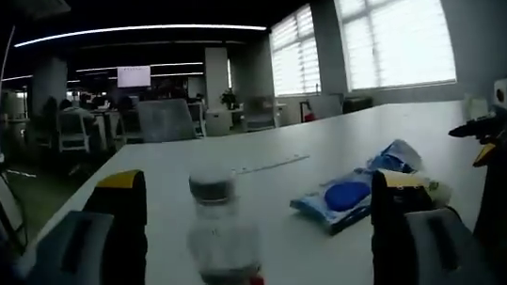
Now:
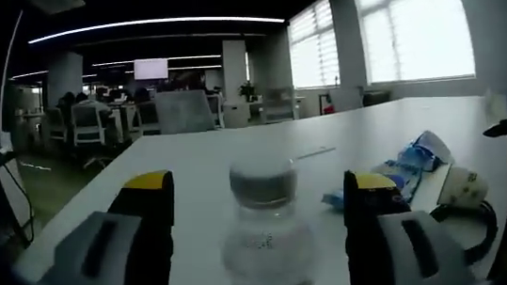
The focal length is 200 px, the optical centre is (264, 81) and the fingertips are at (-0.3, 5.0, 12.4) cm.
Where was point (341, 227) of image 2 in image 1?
[305, 229]
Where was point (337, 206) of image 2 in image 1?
[303, 210]
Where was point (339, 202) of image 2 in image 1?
[305, 207]
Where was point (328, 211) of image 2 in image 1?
[294, 215]
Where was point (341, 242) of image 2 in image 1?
[304, 243]
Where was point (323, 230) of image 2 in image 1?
[286, 233]
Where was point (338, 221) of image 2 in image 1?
[302, 224]
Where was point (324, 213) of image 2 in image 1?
[291, 216]
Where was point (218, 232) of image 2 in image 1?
[186, 229]
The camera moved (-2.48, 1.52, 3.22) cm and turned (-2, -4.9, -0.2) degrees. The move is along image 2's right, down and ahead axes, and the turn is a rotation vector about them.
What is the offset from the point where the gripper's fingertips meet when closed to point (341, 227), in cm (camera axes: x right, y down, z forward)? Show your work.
Match in image 1: (305, 229)
Lens distortion: too large to triangulate
Estimated depth ≈ 22.0 cm
Right of the camera ≈ 11.4 cm
Down from the camera ≈ 21.4 cm
Offset = (right, down, depth) − fingertips = (11.4, 21.4, 22.0) − (-0.3, 5.0, 12.4) = (11.7, 16.4, 9.6) cm
Between the fingers? no
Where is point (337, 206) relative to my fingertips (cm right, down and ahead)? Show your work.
Match in image 1: (303, 210)
Lens distortion: too large to triangulate
Estimated depth ≈ 25.4 cm
Right of the camera ≈ 11.4 cm
Down from the camera ≈ 19.5 cm
Offset = (right, down, depth) − fingertips = (11.4, 19.5, 25.4) − (-0.3, 5.0, 12.4) = (11.7, 14.5, 13.0) cm
Between the fingers? no
